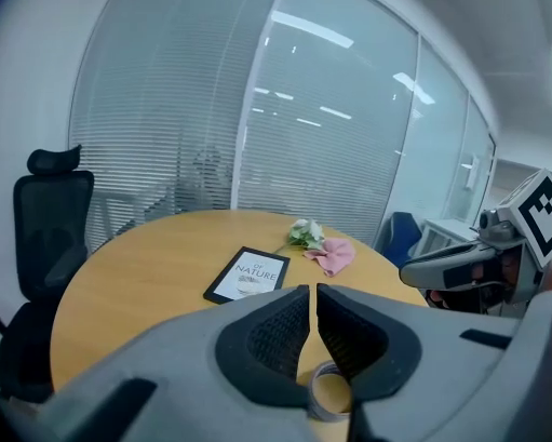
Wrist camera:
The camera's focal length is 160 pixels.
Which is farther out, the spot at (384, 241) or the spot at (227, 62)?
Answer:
The spot at (384, 241)
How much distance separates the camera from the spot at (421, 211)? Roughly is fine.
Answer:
1188 millimetres
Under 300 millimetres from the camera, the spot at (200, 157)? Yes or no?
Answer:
No
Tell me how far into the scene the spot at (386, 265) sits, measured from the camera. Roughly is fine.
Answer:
525 millimetres
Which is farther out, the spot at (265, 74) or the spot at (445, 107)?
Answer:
The spot at (445, 107)
